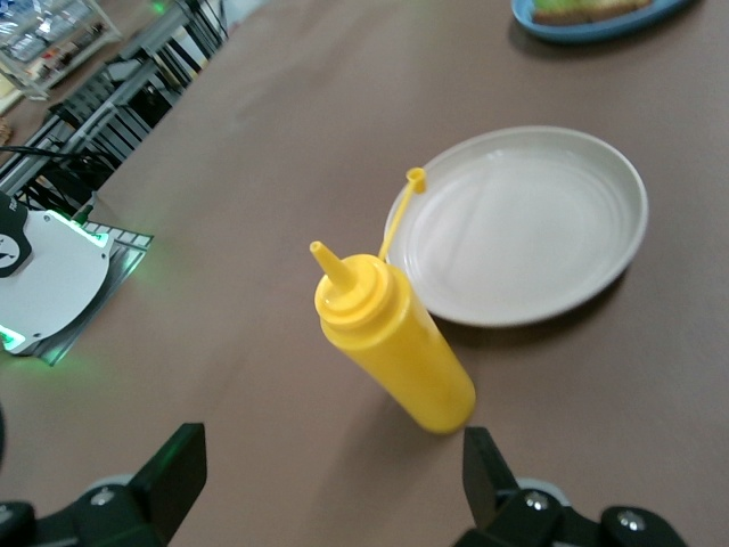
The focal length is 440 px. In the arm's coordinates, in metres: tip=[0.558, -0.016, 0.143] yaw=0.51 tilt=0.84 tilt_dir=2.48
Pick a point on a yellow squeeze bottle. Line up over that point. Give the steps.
Yellow squeeze bottle: at (373, 316)
Going straight down, the gripper lands at: (444, 499)
Offset right in the image ≈ 0.015 m (as if seen from straight overhead; perspective puts the point's pixel left of the landing spot)
Offset up in the image ≈ 0.048 m
Image right, in the arm's axes = (cos(yaw), sin(yaw)) = (cos(0.51), sin(0.51)) = (0.873, 0.488)
Image up, in the arm's axes = (-sin(yaw), cos(yaw)) = (-0.488, 0.873)
Move = offset right × image right + offset up × image up = 0.015 × (0.873, 0.488) + 0.048 × (-0.488, 0.873) = (-0.010, 0.049) m
Goal = tip + move = (0.558, -0.016) + (-0.010, 0.049) = (0.548, 0.033) m
Distance to move = √((-0.010)² + 0.049²) = 0.050 m
Lined up to begin with (within 0.02 m)? 0.050 ≥ 0.02, so no
